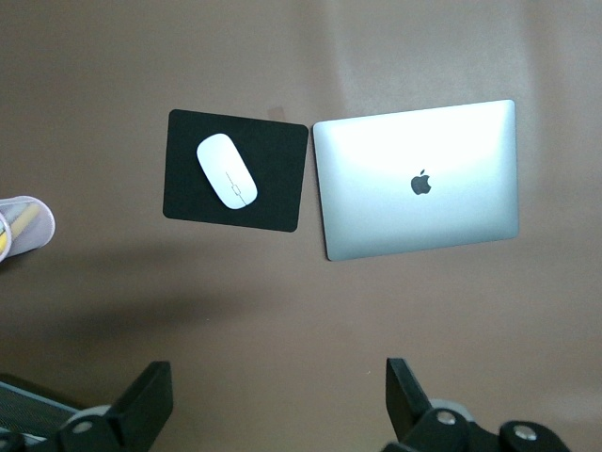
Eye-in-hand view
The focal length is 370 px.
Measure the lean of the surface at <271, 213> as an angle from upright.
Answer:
about 90°
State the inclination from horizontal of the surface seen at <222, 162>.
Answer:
about 9°
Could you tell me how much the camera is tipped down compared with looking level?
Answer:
about 82°
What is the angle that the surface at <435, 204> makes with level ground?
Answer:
about 0°
